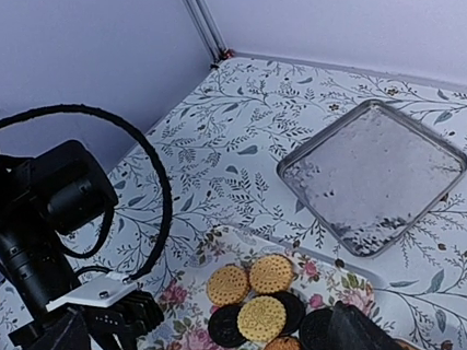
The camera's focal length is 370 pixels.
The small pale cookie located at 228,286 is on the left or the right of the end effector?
right
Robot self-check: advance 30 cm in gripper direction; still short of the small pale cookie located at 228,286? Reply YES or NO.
NO
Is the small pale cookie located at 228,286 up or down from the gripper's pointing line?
down
